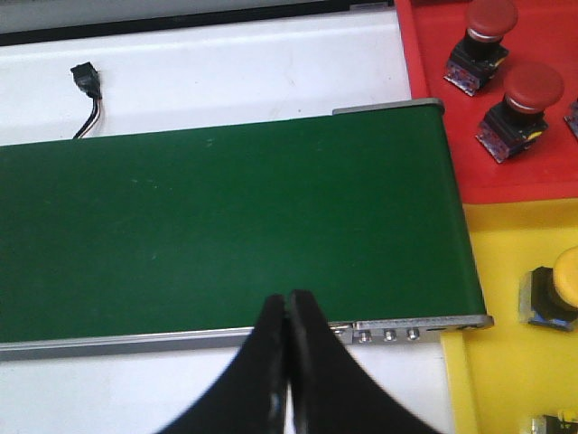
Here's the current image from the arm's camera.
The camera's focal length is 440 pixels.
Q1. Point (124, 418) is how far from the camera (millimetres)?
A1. Close to 321 mm.

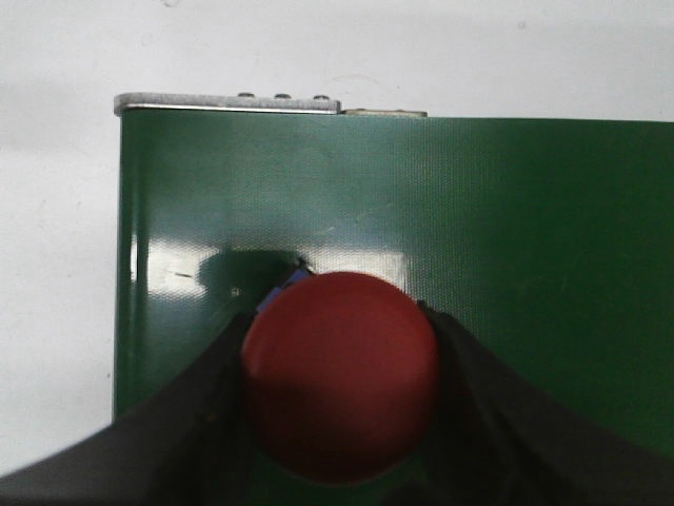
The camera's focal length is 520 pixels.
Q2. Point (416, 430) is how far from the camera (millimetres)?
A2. Close to 104 mm.

